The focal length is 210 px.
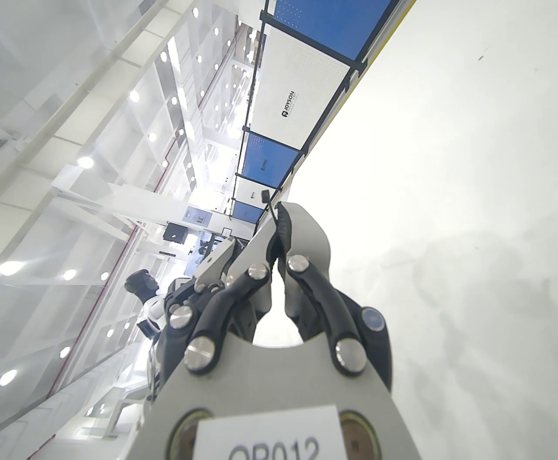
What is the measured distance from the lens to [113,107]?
12.882ft

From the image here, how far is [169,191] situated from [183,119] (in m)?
2.404

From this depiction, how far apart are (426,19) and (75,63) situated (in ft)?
19.603

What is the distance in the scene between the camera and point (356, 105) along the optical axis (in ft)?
1.199

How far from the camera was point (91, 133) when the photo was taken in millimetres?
3725

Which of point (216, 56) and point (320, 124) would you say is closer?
point (320, 124)

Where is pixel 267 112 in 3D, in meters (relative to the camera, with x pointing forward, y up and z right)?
(2.524, 1.390, -0.174)

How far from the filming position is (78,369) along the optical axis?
198.38 inches

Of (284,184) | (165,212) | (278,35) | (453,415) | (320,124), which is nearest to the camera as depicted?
(453,415)

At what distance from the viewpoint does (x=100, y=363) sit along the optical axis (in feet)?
18.791

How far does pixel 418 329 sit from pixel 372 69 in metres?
0.404

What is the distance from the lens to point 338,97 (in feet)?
7.192

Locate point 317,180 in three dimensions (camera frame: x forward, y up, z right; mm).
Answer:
(455, 92, 83)

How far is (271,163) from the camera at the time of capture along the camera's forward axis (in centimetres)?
333.8

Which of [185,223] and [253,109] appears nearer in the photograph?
[253,109]

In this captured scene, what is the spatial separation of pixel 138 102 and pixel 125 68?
0.857 m

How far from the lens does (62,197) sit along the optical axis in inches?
147.48

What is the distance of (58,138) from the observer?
3.521 m

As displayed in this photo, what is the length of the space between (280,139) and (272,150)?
28.1cm

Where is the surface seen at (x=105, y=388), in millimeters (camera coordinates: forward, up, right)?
(5555, -4873, -5128)

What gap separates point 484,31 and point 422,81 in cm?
5.7

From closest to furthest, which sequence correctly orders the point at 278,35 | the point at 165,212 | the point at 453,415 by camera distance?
the point at 453,415, the point at 278,35, the point at 165,212

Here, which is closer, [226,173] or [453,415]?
[453,415]
